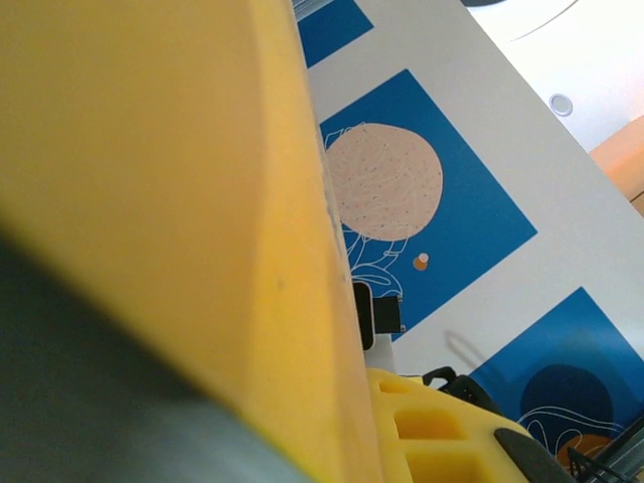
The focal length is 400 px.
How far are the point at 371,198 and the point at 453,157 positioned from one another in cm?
18.2

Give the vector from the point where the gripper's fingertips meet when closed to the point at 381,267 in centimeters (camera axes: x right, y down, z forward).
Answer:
(10.7, 1.3, 63.5)

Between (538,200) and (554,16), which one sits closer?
(538,200)

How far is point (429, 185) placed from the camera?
75.7 centimetres

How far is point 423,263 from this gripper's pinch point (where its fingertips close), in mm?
663

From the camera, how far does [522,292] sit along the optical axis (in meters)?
0.723

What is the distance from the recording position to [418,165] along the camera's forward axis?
763 millimetres

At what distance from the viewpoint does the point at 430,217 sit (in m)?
0.746

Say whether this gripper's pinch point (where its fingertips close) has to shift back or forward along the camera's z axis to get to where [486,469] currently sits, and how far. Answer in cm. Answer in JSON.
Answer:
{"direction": "back", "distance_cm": 4.0}

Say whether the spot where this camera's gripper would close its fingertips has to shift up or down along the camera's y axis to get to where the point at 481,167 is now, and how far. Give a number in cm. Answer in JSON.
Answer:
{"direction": "up", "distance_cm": 17.7}

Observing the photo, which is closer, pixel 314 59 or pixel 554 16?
pixel 314 59

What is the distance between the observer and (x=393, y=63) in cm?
79.8

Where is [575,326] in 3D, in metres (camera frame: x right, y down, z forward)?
(0.459, 0.156, 0.713)

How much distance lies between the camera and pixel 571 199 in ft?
2.485

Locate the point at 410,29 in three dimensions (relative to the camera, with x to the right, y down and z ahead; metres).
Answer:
(0.181, -0.436, 0.811)

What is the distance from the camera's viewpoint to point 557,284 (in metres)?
0.727

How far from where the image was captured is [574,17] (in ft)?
6.193

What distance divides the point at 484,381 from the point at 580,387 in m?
0.171

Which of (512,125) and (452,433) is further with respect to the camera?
(512,125)

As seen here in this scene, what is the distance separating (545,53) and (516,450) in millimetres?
2284

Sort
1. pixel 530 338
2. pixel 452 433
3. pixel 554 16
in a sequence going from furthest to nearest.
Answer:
pixel 554 16
pixel 530 338
pixel 452 433

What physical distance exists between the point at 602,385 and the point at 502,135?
49.4 cm

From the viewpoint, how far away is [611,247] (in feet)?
2.433

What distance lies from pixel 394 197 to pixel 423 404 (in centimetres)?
70.0

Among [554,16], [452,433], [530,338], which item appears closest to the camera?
[452,433]

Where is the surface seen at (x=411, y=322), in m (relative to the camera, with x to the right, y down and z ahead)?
(0.159, 0.147, 0.712)

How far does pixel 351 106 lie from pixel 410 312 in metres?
0.414
